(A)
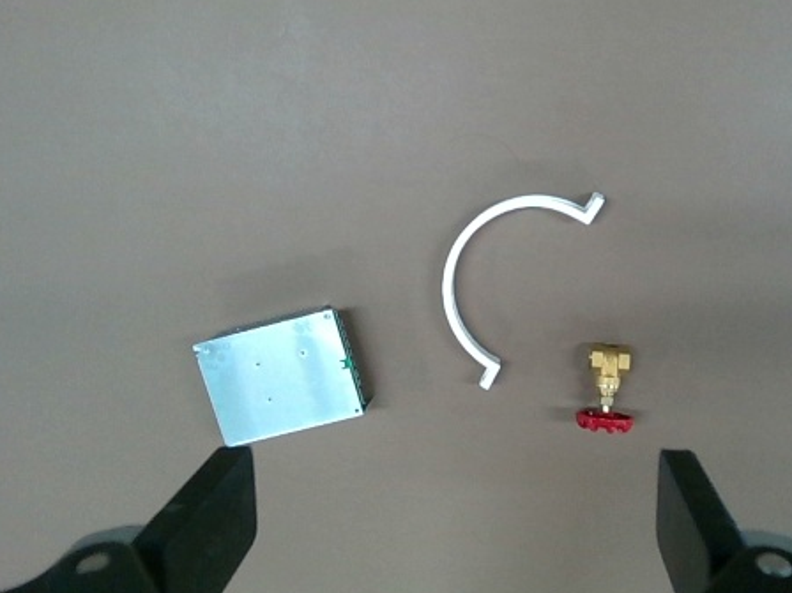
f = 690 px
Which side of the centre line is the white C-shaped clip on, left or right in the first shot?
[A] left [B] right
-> [B] right
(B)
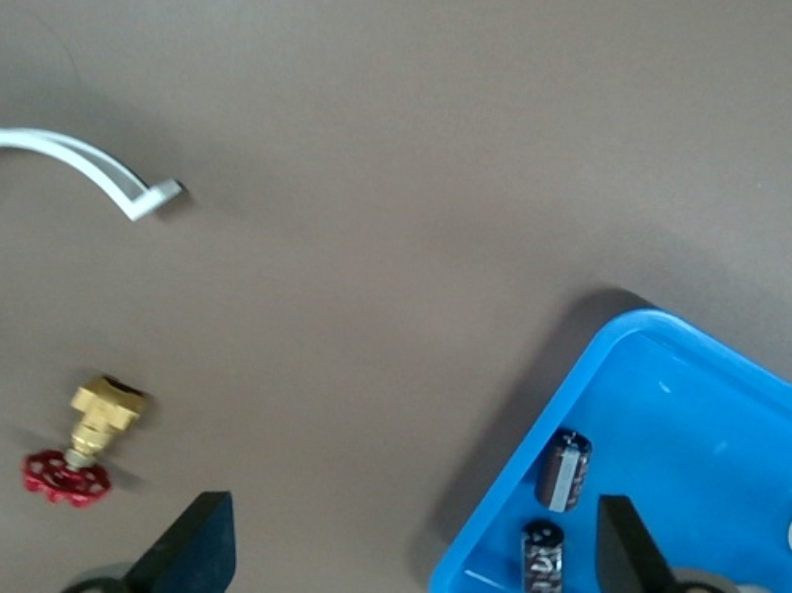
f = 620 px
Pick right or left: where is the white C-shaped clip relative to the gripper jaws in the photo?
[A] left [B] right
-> [A] left
